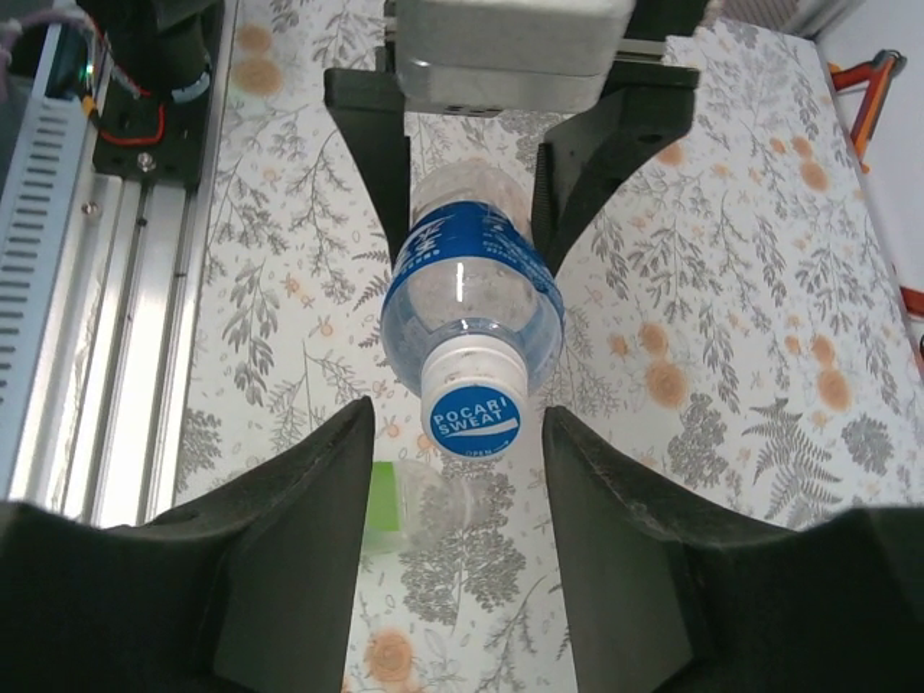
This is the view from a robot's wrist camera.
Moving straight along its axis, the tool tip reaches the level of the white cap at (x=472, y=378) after 0.6 cm.
